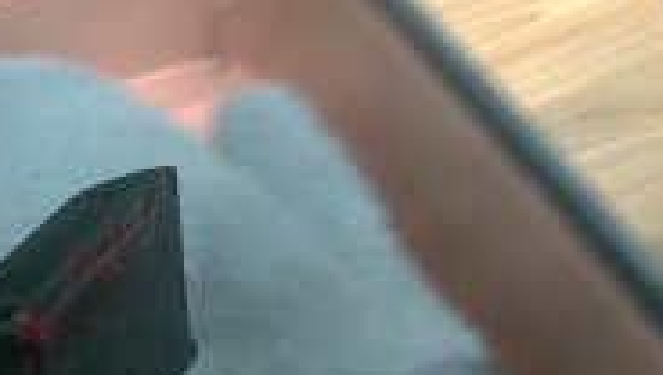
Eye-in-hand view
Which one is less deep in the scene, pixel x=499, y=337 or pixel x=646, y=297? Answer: pixel x=646, y=297
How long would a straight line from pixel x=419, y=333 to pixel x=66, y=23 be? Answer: 16.7 centimeters
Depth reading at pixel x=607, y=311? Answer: 17.7 centimeters
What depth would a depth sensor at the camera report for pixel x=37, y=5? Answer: 26.3 centimeters
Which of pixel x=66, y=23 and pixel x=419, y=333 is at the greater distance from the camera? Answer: pixel x=66, y=23
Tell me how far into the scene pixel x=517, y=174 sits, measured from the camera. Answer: 19.1 centimeters
